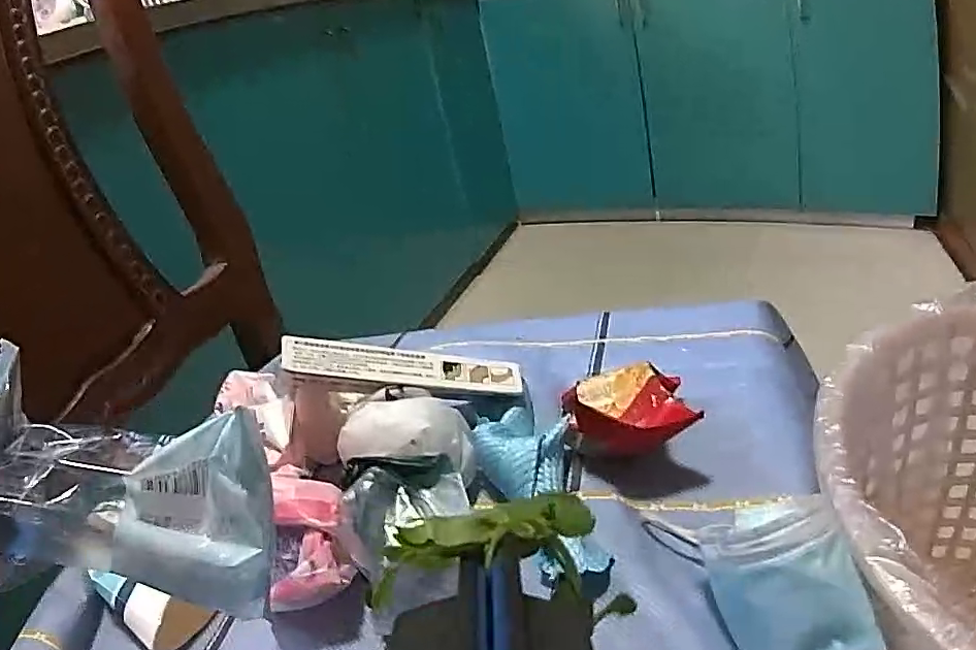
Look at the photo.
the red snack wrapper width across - 58 mm.
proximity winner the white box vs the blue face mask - The blue face mask.
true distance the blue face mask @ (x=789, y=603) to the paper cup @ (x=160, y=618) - 271 mm.
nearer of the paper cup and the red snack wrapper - The paper cup.
